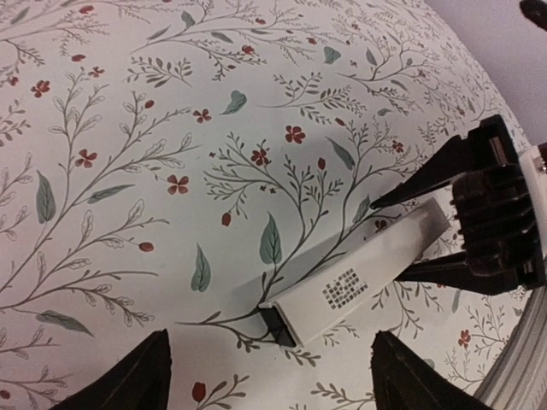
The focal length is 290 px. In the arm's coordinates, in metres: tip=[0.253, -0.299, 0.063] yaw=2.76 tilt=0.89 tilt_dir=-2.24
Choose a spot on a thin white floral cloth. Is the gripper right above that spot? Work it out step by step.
Thin white floral cloth: pixel (179, 136)
Spot straight below the gripper: (234, 336)
Error right in the image ≈ -0.042 m
Error up in the image ≈ 0.121 m
Image right, in the arm's axes = (cos(yaw), sin(yaw)) = (cos(2.76), sin(2.76)) = (-0.928, 0.372)
Image up, in the arm's axes = (-sin(yaw), cos(yaw)) = (-0.372, -0.928)
Move = error right × image right + error up × image up = -0.042 × (-0.928, 0.372) + 0.121 × (-0.372, -0.928) = (-0.006, -0.128) m
Target = tip + move = (0.253, -0.299) + (-0.006, -0.128) = (0.247, -0.427) m
Distance to move = √((-0.006)² + (-0.128)²) = 0.128 m
Lined up (within 0.02 m)? 0.128 ≥ 0.02, so no
